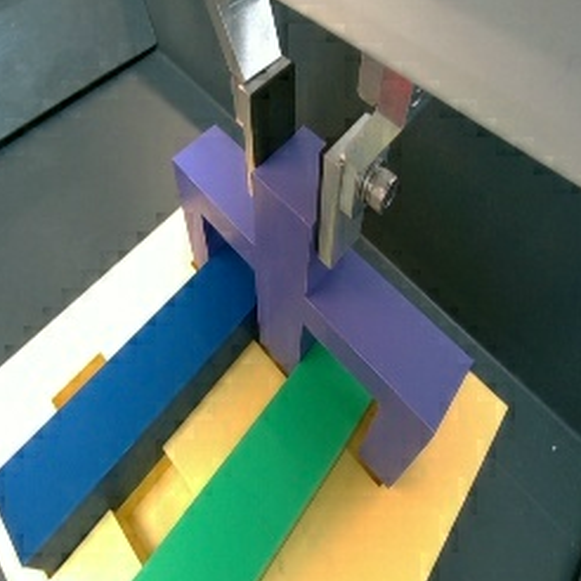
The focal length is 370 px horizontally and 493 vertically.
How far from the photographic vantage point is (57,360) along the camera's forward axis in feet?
0.71

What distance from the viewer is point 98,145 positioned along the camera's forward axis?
37.4cm

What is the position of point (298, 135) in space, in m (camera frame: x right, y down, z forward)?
(0.003, -0.049, 0.157)

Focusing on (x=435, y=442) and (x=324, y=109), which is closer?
(x=435, y=442)

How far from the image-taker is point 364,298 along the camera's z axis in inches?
6.45

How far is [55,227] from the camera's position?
12.88 inches

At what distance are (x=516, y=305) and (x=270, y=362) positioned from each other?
7.05 inches

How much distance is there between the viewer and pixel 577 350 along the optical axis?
247 millimetres

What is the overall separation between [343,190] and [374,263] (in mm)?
214

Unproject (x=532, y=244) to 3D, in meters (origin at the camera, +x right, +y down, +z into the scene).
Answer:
(0.157, -0.022, 0.241)

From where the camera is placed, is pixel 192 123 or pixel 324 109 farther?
pixel 192 123

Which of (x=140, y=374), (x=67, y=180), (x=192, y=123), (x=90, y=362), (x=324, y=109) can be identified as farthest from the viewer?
(x=192, y=123)

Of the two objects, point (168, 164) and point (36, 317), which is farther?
point (168, 164)

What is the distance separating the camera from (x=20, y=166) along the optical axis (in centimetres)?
35.8

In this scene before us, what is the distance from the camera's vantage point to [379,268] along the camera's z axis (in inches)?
12.72

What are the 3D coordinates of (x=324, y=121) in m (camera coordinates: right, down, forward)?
(0.029, -0.109, 0.316)

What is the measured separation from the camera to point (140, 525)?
8.04 inches

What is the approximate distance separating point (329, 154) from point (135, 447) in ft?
0.46

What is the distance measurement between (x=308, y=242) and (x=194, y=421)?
0.366 feet

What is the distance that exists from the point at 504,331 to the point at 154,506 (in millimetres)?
257

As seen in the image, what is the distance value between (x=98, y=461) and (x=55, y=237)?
0.22 meters

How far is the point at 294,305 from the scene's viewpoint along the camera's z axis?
0.17m

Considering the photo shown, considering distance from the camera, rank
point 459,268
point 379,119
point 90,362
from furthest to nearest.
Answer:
point 459,268 → point 90,362 → point 379,119
